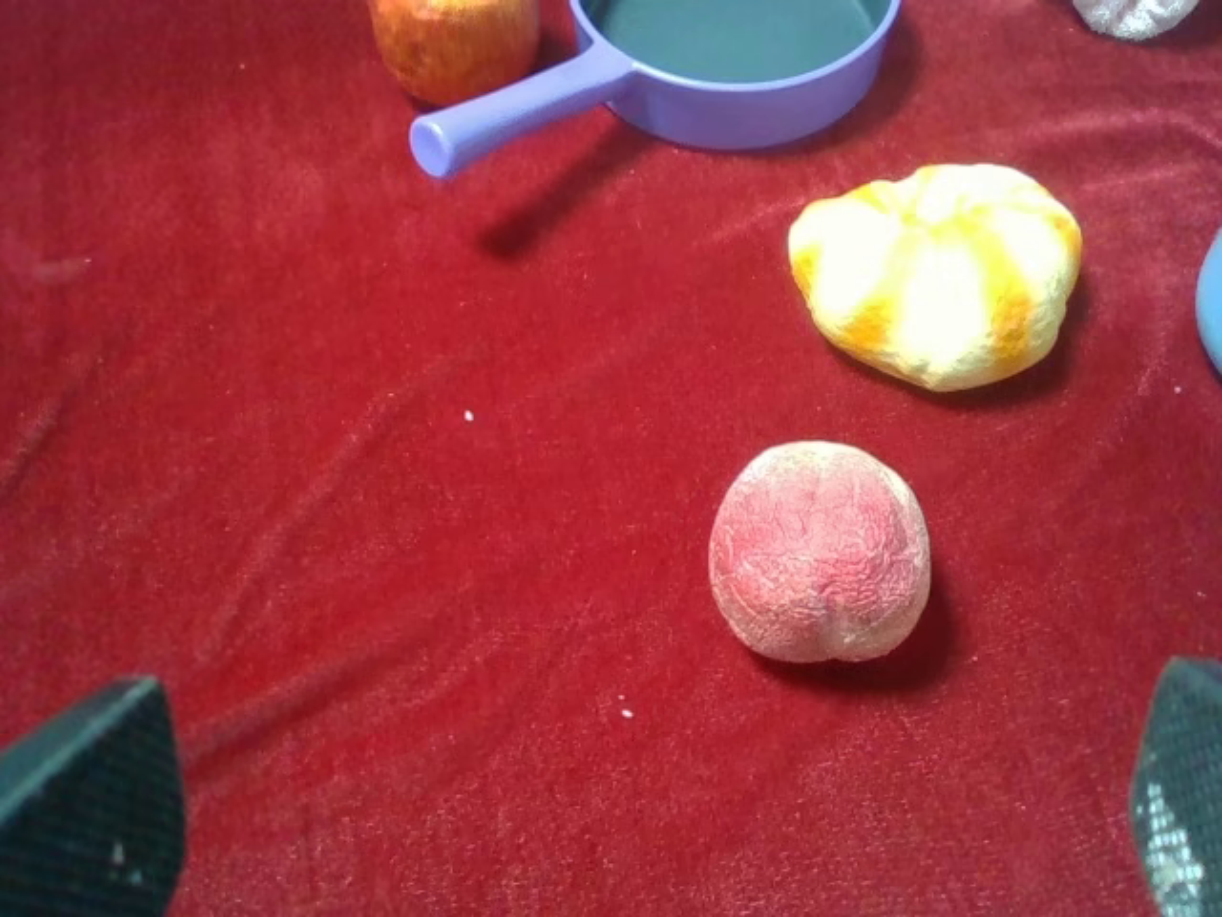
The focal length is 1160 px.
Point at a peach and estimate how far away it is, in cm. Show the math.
Location: (821, 539)
Opposite edges: (709, 552), (928, 552)
Apparent size = 928 - 709 = 219 px
Physical size ≈ 6.5 cm
Depth = focal length · physical size / apparent size = 1160 · 6.5 / 219 = 34.4 cm
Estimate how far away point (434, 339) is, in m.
0.45
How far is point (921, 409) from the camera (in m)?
0.43
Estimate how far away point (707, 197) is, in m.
0.49
